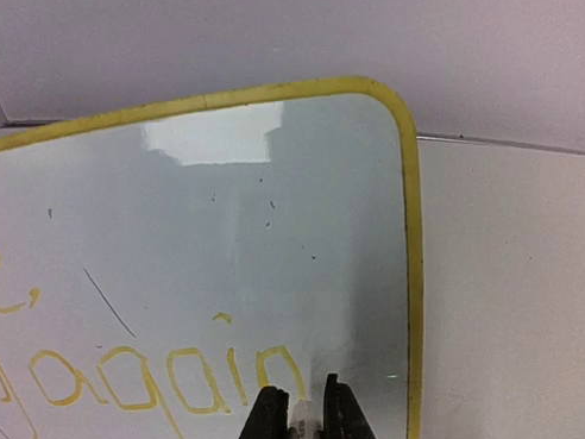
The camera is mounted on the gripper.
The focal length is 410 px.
what is distance of the surface at (152, 227) to the camera
Answer: About 5.6 inches.
what is distance of the surface at (56, 163) to the camera
Answer: About 5.4 inches.
what is distance of the surface at (444, 309) to the camera
Answer: About 11.3 inches.
what is distance of the surface at (524, 375) to the camera
Answer: About 9.4 inches.
what is distance of the surface at (37, 68) to the camera
Answer: About 22.7 inches.
what is distance of the surface at (497, 212) to the camera
Answer: About 13.6 inches.
In this photo, does the surface at (26, 372) lie less than 3 inches from the point the shot was taken from? Write 1 for yes and 0 for no.
Answer: 0
What is the distance between the surface at (152, 227) and the surface at (497, 212), measured point to point?
Answer: 12.4 inches or so.
